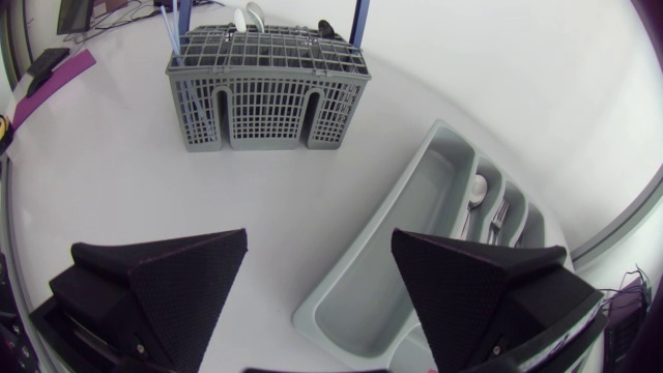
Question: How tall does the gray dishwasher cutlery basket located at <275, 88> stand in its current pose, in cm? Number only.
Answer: 13.1

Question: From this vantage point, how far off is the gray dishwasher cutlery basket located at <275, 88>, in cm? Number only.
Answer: 22.7

